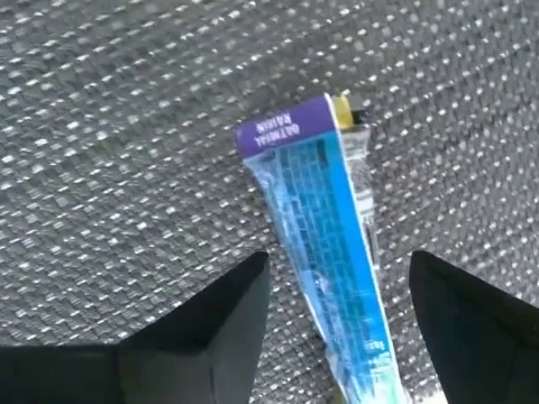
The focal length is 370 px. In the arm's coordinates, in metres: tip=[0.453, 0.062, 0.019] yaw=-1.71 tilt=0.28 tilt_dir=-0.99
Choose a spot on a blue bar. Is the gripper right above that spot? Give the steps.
Blue bar: at (327, 213)
Where the gripper would land: (340, 265)
Gap right in the image ≈ -0.003 m
Gap up in the image ≈ 0.016 m
Image right, in the arm's axes = (cos(yaw), sin(yaw)) = (cos(-1.71), sin(-1.71)) = (-0.139, -0.990)
Image up, in the arm's axes = (-sin(yaw), cos(yaw)) = (0.990, -0.139)
Move = gap right × image right + gap up × image up = -0.003 × (-0.139, -0.990) + 0.016 × (0.990, -0.139) = (0.016, 0.001) m
Target = tip + move = (0.453, 0.062) + (0.016, 0.001) = (0.469, 0.063) m
Distance to move = √(0.016² + 0.001²) = 0.016 m
Lined up (within 0.02 m)? 0.016 < 0.02, so yes
